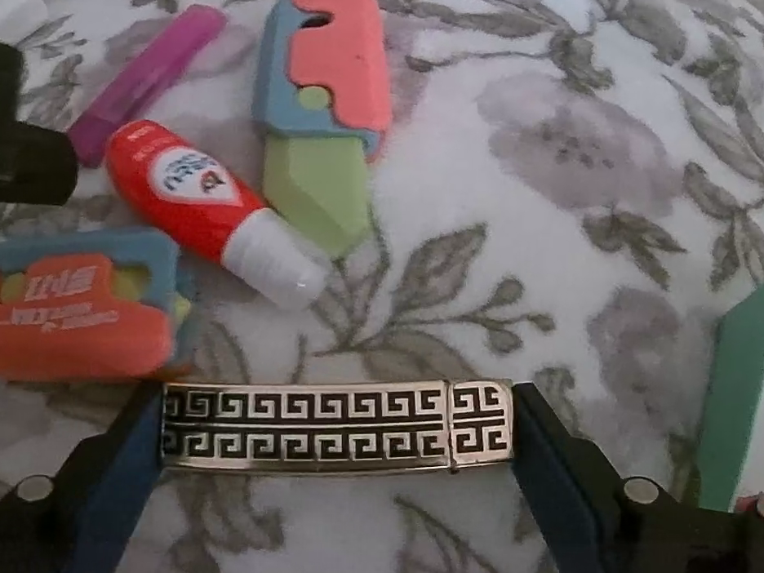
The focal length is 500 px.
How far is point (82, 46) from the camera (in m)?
0.189
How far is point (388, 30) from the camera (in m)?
0.182
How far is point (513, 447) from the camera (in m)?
0.100
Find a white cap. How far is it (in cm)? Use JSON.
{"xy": [266, 251], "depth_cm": 12.2}
